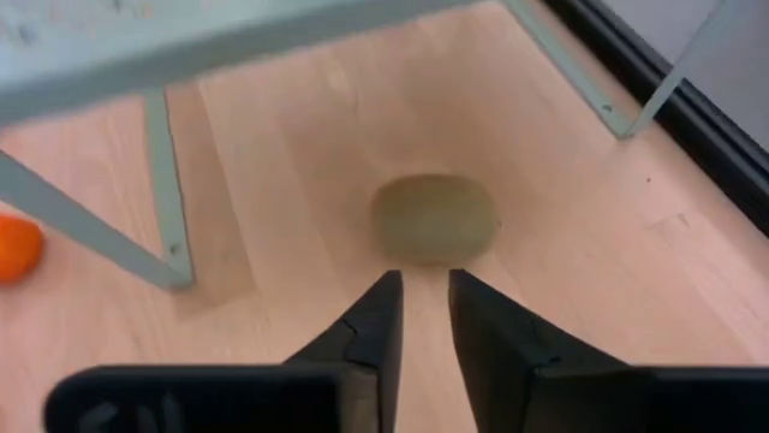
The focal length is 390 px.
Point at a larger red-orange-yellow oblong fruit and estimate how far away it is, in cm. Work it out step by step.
Location: (19, 230)
Edges: (21, 219), (21, 278)
Apparent size = 278 − 219 = 59 px
Actual size ≈ 3.7 cm
Depth = focal length × actual size / apparent size = 390 × 3.7 / 59 = 24.5 cm
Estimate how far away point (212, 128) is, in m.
0.289
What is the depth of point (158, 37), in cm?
11.0
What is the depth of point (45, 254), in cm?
24.2
